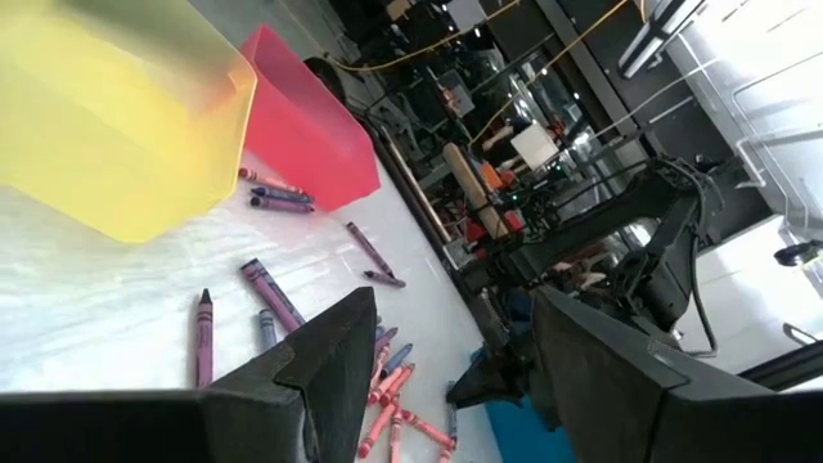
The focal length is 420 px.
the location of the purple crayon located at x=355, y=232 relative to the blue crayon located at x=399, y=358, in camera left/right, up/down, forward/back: 58mm left, 134mm up and 86mm forward
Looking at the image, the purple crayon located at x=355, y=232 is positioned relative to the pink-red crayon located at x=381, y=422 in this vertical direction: up.
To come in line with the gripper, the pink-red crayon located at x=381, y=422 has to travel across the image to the right.
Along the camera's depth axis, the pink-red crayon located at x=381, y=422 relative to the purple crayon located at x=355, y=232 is closer.
